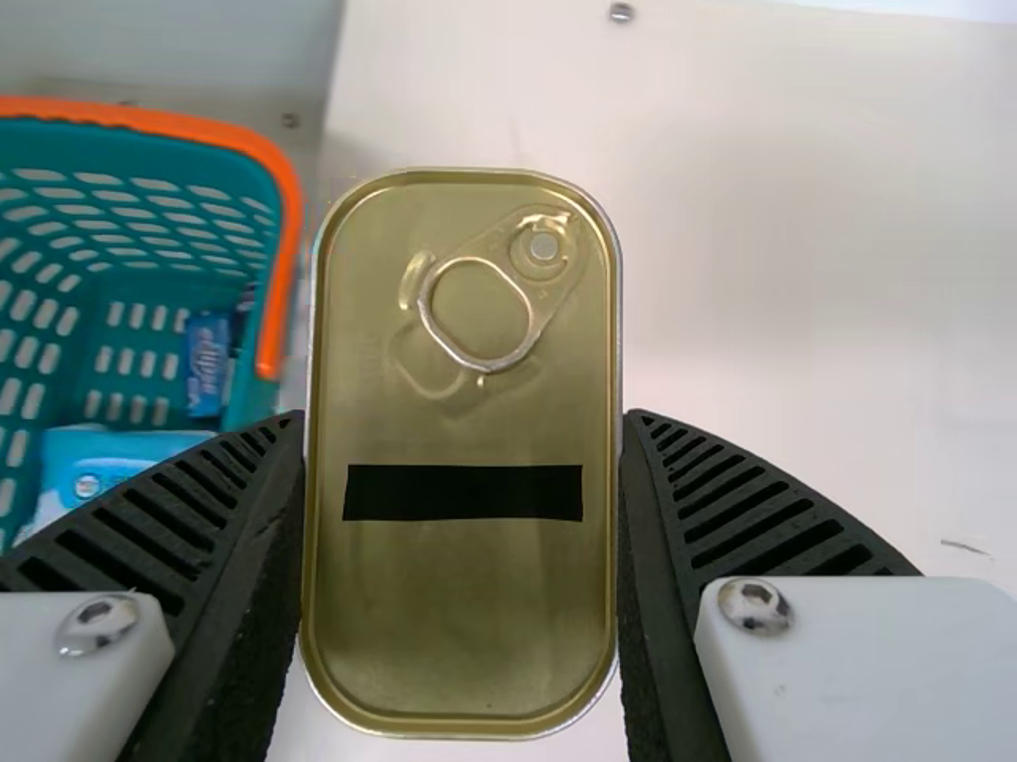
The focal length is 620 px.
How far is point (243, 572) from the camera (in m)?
0.08
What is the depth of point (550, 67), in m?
0.38
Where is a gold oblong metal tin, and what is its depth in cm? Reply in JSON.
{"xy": [453, 626], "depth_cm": 11.1}
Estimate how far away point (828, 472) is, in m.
0.33
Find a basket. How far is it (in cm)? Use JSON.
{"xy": [143, 215], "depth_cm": 39.7}
